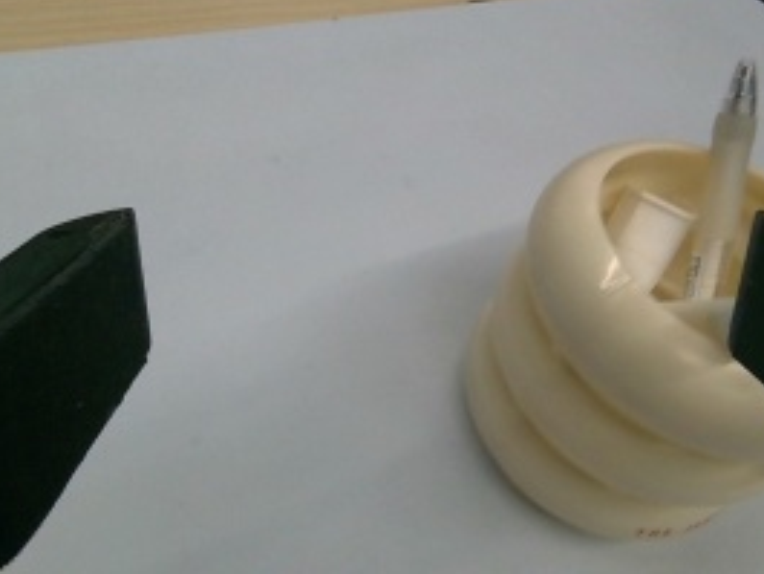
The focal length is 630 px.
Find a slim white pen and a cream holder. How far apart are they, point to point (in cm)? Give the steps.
Slim white pen: at (736, 125), depth: about 16.2 cm
Cream holder: at (638, 434), depth: about 16.4 cm
Offset across the image: about 8.4 cm
Depth offset = 16.4 - 16.2 = 0.2 cm
Distance = sqrt(offset across the image^2 + depth offset^2) = sqrt(8.4^2 + 0.2^2) = 8.4 cm
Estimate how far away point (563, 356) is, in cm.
17.0
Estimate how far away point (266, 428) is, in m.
0.21
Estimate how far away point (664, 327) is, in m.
0.15
